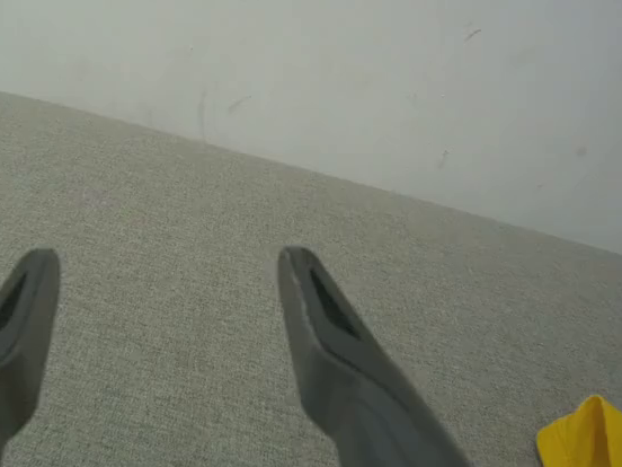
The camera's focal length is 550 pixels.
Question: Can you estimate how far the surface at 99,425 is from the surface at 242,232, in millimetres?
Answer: Estimated: 157mm.

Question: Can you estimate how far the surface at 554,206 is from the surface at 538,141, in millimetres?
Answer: Estimated: 83mm.

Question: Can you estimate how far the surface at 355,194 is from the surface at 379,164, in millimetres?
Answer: Estimated: 219mm.

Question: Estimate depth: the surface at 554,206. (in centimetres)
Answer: 65.9cm, roughly.

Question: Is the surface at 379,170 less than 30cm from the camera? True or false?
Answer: False

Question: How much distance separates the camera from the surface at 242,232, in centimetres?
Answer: The surface at 242,232 sits about 34.0cm away.

